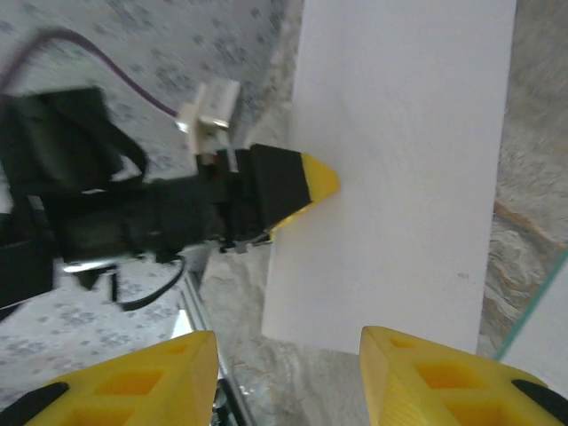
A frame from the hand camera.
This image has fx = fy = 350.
[request] Between the surface at (469,157) and the surface at (64,37), which is further from where the shot was taken?
[reply] the surface at (64,37)
[request] Kindly provide the distance between the surface at (185,301) and the surface at (20,239). (Unit: centimetres)
[reply] 42.3 cm
[request] is the surface at (406,57) closer than 60 cm to the camera
[reply] yes
